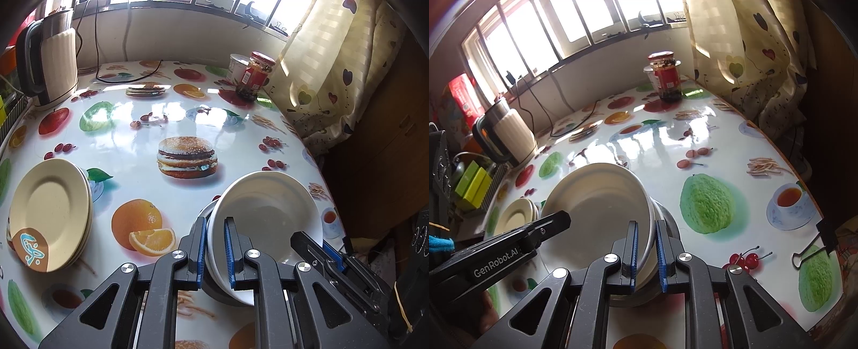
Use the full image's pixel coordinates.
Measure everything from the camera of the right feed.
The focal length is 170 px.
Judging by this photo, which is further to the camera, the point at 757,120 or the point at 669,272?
the point at 757,120

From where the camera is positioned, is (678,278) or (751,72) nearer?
(678,278)

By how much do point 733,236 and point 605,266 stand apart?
0.518 ft

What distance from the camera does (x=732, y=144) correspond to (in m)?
0.25

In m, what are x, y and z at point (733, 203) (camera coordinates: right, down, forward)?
(0.116, 0.027, 0.189)

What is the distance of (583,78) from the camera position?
510mm

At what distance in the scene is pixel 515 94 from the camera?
0.47 metres

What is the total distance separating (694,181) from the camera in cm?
22.8

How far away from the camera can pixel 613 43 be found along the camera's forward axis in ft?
1.41

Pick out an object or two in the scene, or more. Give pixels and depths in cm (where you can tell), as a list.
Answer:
- grey metal bowl (667,223)
- binder clip (815,247)
- white bowl (595,204): 15.5 cm

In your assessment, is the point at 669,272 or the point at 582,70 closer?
the point at 669,272

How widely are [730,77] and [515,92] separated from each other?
819 millimetres

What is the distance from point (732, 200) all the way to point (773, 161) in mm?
108

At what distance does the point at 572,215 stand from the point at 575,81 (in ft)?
1.93

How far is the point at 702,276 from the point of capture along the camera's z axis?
6.1 cm

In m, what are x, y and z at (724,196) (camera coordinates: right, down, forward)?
(0.108, 0.019, 0.199)

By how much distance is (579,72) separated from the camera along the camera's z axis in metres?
0.49

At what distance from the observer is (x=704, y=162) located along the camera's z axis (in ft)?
0.80
